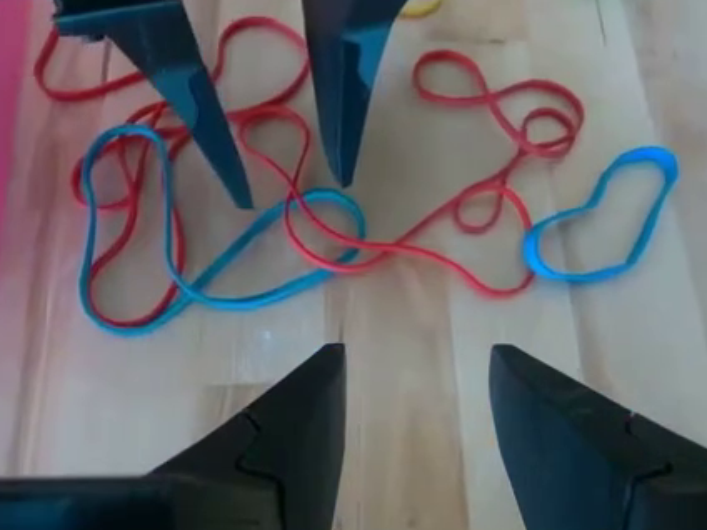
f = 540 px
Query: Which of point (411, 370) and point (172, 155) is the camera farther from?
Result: Point (172, 155)
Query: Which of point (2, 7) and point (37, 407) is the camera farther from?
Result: Point (2, 7)
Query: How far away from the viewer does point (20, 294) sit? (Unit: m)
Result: Roughly 0.190 m
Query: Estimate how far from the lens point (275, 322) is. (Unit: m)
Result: Roughly 0.186 m
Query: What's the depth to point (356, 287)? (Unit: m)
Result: Roughly 0.191 m
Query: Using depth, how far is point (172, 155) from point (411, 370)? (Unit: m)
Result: Roughly 0.121 m
